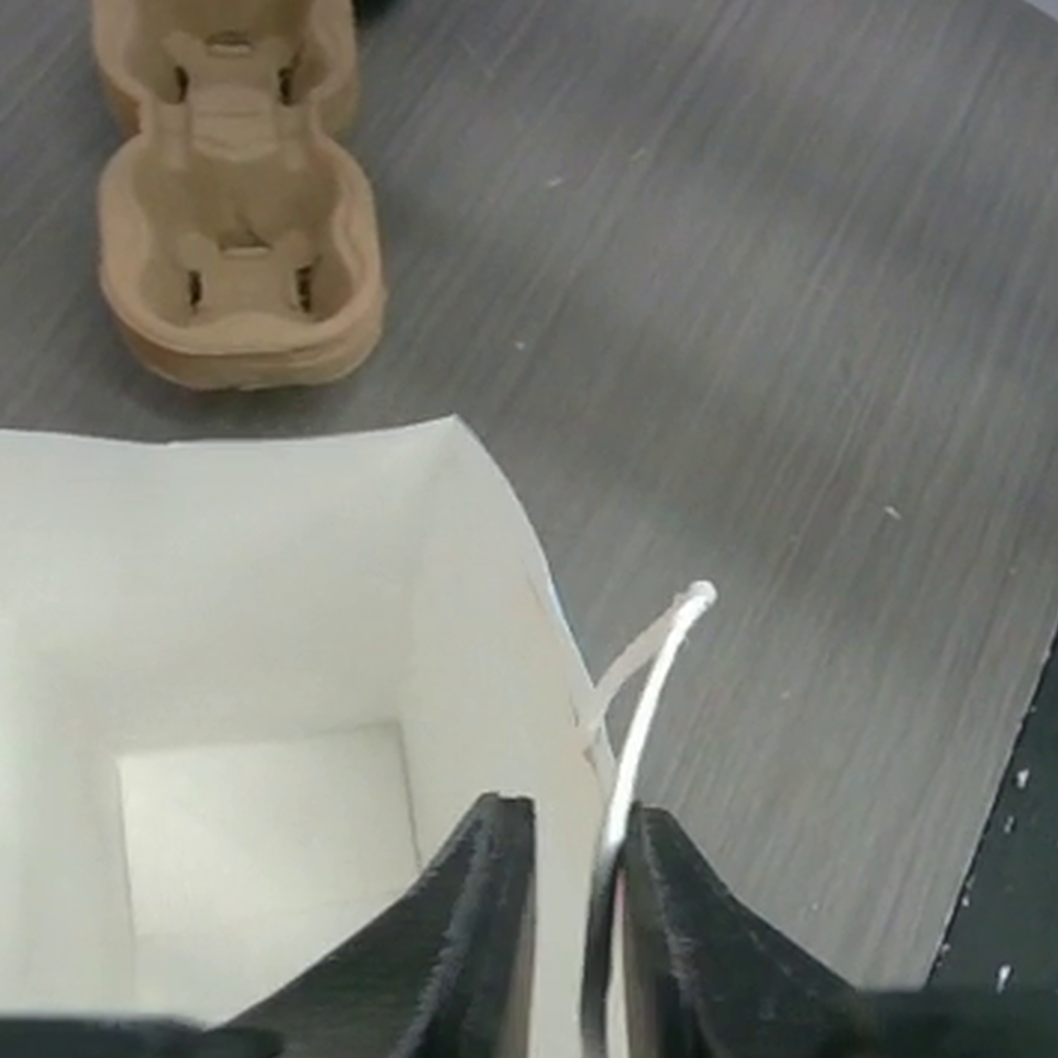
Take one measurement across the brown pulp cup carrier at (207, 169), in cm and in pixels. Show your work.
Actual size ≈ 9.8 cm
Opposite edges: (103, 173), (356, 164)
Apparent size = sqrt((356 - 103)^2 + (173 - 164)^2) = 253 px
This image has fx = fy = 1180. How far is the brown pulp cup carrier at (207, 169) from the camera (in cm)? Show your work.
Depth = focal length * actual size / apparent size = 1180 * 9.8 / 253 = 45.7 cm
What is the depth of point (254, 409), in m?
0.514
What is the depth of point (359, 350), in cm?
47.2
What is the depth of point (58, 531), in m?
0.244
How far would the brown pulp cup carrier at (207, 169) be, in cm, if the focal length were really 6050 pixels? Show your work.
Depth = focal length * actual size / apparent size = 6050 * 9.8 / 253 = 234.3 cm
